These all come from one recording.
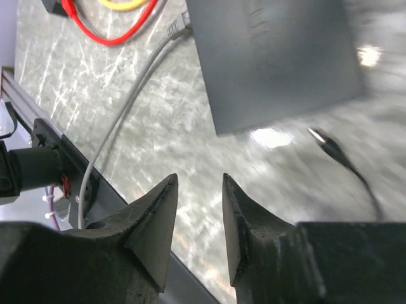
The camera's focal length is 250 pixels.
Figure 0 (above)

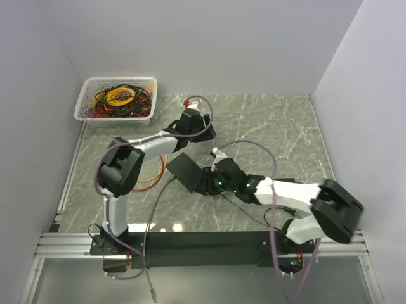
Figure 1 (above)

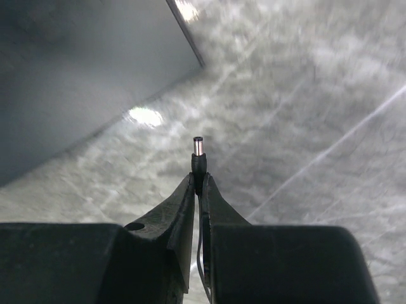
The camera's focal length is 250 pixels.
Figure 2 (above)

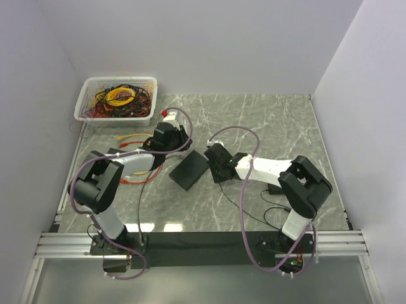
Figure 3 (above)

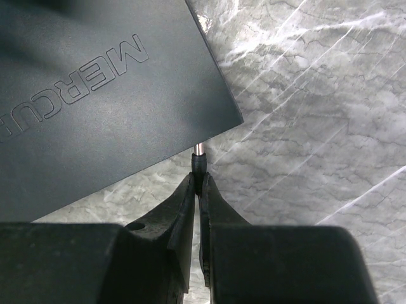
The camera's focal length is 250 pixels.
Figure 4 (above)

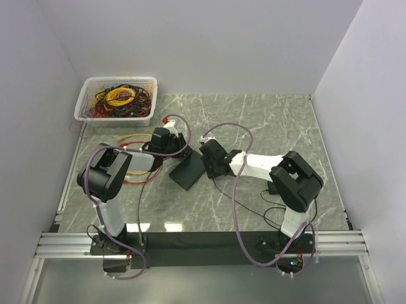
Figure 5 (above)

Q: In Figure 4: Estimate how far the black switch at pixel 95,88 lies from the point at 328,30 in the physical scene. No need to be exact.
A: 0.12m.
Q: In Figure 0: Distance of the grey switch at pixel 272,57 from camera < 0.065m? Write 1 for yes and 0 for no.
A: 0
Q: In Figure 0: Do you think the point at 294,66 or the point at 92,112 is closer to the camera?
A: The point at 294,66.
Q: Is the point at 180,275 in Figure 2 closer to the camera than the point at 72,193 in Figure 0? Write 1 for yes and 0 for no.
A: 1
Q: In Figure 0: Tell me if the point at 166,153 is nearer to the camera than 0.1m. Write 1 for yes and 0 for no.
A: 0
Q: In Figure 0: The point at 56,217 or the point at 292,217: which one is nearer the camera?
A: The point at 292,217.
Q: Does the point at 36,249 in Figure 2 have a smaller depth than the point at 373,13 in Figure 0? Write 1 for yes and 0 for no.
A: 1
